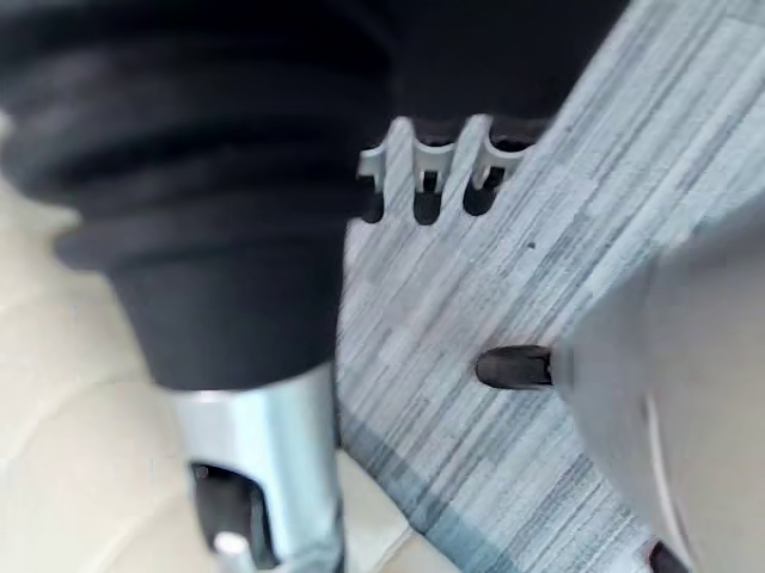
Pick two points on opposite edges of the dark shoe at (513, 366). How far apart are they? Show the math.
Physical size ~ 6.0 cm
Opposite edges: (513, 346), (513, 388)
Size in pixels = 388 - 346 = 42 px
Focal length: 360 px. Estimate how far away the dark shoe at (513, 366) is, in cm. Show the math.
Distance = focal length * physical size / size in pixels = 360 * 6.0 / 42 = 51.4 cm
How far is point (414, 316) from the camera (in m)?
0.615
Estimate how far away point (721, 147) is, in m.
0.457
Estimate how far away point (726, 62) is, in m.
0.462
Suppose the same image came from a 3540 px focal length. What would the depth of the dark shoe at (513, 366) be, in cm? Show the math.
Distance = focal length * physical size / size in pixels = 3540 * 6.0 / 42 = 505.7 cm
